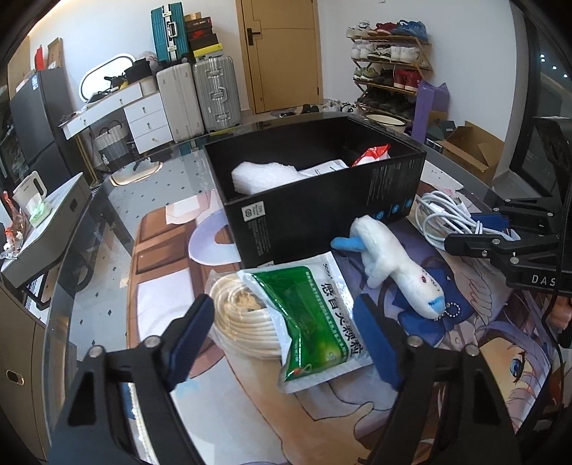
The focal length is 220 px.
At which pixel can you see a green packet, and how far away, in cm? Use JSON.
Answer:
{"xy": [315, 318], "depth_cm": 11.7}

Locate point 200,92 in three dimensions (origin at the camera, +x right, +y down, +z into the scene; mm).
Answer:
(-698, -1198, 1429)

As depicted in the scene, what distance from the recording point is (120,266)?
0.189 meters

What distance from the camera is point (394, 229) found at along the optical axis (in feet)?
0.637

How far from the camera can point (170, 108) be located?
1408 millimetres

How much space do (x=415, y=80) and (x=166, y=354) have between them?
66.36 inches

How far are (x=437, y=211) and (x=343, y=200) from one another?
3.77 inches

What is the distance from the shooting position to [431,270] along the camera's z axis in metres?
0.157

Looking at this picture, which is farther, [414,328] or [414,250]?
[414,250]

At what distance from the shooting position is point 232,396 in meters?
0.105

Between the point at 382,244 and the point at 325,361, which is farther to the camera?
the point at 382,244

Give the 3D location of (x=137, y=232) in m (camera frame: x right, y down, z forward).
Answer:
(-0.181, -0.006, 0.225)

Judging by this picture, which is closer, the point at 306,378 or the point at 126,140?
the point at 306,378

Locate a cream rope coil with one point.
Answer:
[240,315]

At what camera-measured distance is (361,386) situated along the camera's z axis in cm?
10.4

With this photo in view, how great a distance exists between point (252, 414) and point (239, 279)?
8.8 cm

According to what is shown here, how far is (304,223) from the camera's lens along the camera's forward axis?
5.75 inches

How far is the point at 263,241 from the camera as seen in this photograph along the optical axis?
0.140m

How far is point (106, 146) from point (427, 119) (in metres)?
2.534
